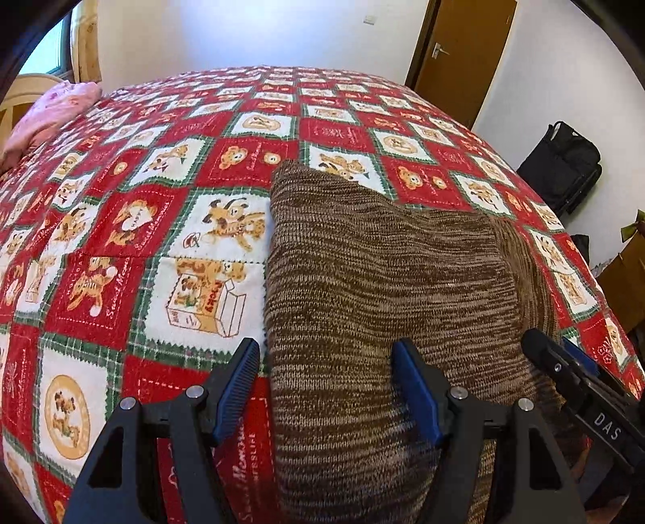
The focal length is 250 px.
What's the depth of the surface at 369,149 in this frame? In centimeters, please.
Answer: 27.5 cm
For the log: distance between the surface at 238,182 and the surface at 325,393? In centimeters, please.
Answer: 18.6 cm
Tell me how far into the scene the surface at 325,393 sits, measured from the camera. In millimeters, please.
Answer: 78 mm
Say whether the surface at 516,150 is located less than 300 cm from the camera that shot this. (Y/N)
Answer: Y
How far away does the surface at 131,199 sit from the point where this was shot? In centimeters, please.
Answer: 16.7 cm
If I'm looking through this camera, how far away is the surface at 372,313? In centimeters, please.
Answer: 11.0 cm
